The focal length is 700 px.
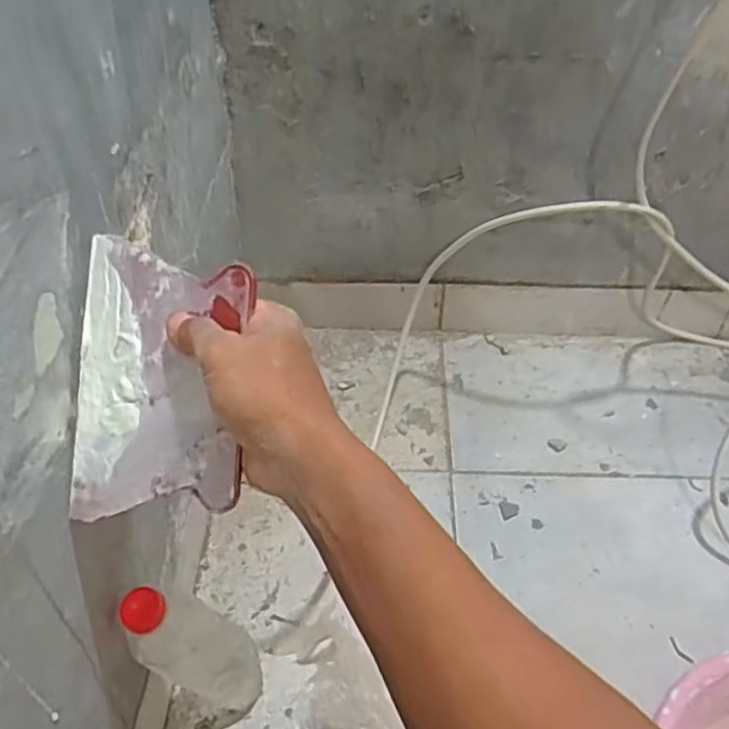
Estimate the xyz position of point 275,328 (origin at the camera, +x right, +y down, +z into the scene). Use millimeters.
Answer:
(-47, -19, 372)

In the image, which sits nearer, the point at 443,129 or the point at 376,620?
the point at 376,620

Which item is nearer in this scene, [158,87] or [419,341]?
[158,87]

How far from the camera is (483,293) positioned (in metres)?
0.989

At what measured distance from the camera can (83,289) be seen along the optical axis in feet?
1.442

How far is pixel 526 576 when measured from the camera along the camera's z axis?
76.0 centimetres

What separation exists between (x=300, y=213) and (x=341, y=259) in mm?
90

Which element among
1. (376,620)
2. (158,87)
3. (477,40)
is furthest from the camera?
(477,40)

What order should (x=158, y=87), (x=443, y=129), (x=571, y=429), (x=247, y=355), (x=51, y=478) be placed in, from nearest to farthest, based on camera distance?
(x=247, y=355) < (x=51, y=478) < (x=158, y=87) < (x=443, y=129) < (x=571, y=429)

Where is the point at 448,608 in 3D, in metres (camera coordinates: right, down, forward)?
(0.035, 0.102, 0.295)

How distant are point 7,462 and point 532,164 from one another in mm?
686

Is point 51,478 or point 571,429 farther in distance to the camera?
point 571,429

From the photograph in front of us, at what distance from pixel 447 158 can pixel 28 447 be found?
24.27 inches

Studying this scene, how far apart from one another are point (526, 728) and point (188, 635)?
0.358 m

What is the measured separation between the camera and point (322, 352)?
3.349ft

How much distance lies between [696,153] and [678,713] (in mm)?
606

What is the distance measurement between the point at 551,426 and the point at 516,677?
66.3cm

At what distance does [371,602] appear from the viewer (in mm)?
310

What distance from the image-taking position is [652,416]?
92.7 cm

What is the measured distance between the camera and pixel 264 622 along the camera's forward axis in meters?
0.722

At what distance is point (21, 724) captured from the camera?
384 millimetres

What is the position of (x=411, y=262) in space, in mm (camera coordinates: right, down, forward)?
(64, -139, 959)

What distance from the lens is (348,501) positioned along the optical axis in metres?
0.322
